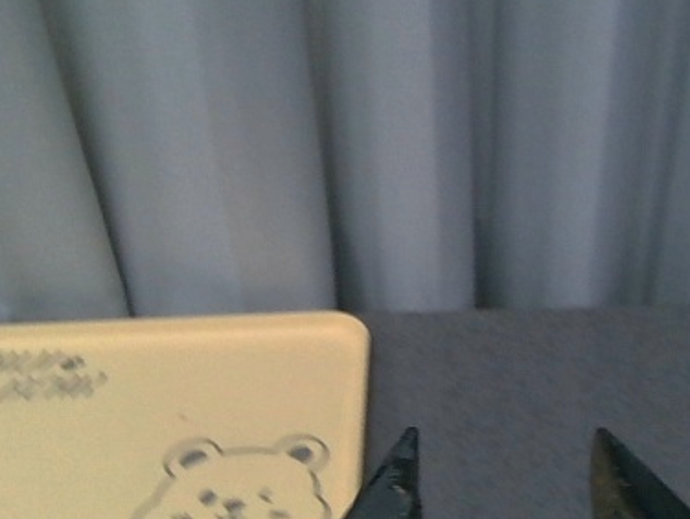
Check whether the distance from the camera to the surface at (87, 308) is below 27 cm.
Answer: No
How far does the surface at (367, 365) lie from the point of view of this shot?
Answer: I'd estimate 50.6 cm.
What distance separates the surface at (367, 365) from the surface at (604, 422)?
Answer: Roughly 16.2 cm in a straight line.
